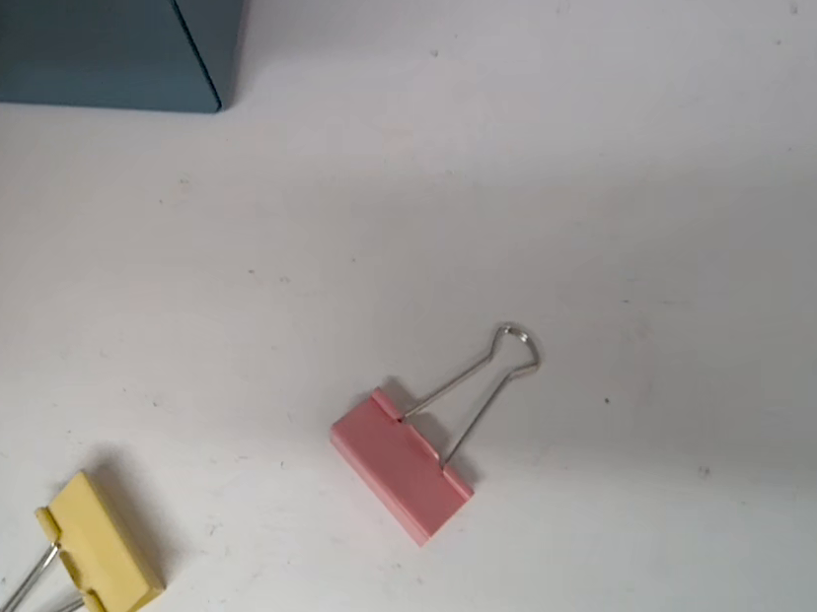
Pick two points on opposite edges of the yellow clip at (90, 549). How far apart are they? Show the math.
True size ≈ 5.0 cm
Opposite edges: (55, 497), (133, 611)
Size in pixels = √((133 - 55)² + (611 - 497)²) = 138 px
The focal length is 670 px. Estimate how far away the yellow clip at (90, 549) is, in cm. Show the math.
Distance = focal length · true size / size in pixels = 670 · 5.0 / 138 = 24.3 cm
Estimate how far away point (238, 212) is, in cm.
28.2
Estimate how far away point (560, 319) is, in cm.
25.4
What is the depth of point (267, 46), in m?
0.295
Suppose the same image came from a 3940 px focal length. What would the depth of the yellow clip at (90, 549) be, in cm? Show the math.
Distance = focal length · true size / size in pixels = 3940 · 5.0 / 138 = 142.8 cm
